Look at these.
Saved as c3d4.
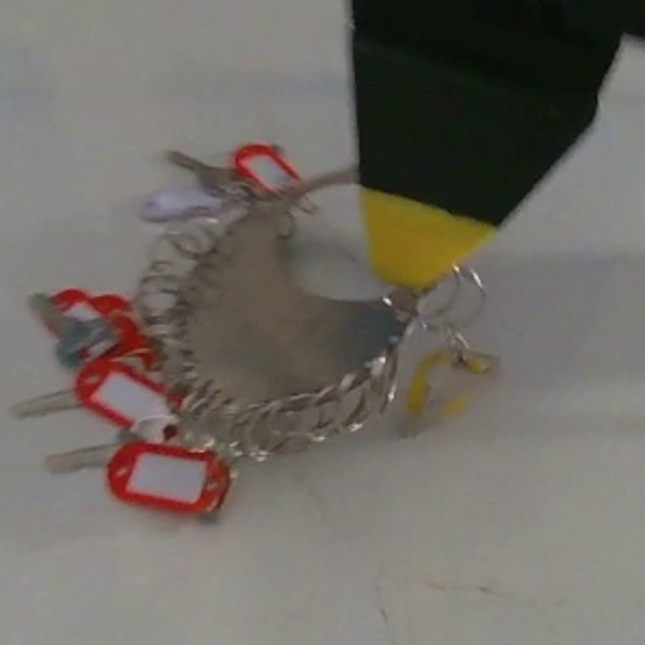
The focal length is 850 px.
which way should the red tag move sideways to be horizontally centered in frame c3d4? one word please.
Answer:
right
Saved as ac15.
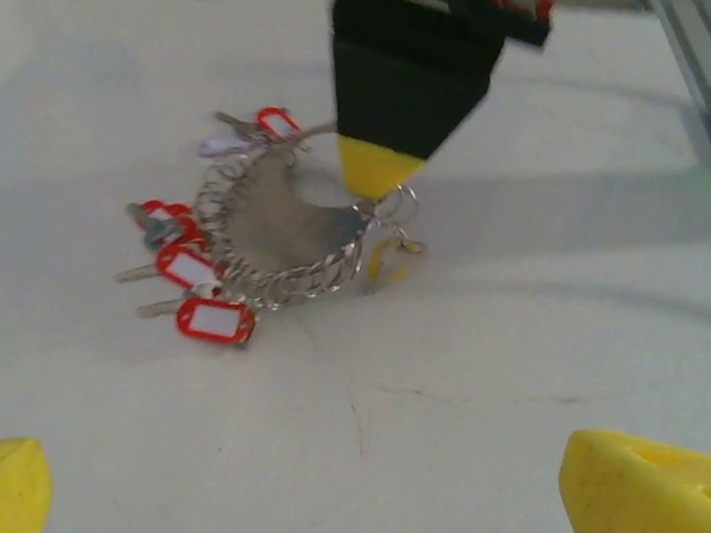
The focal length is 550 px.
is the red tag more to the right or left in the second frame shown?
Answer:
left
